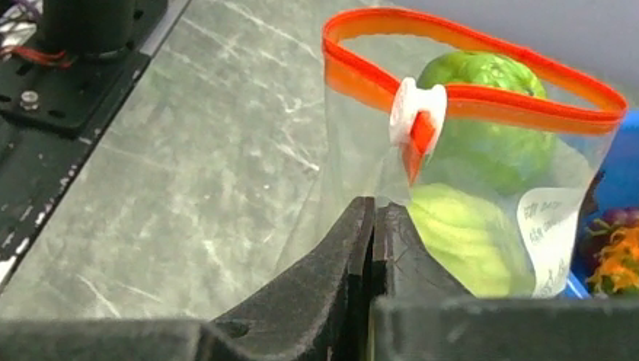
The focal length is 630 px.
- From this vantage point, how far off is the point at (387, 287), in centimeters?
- About 9.2 centimeters.
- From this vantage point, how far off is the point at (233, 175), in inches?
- About 18.4 inches.
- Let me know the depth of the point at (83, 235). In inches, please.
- About 15.7 inches.
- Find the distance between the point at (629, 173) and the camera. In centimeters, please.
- About 47.4 centimeters.
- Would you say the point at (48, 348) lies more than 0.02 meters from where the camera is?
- Yes.
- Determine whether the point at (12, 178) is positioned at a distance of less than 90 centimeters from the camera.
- Yes.
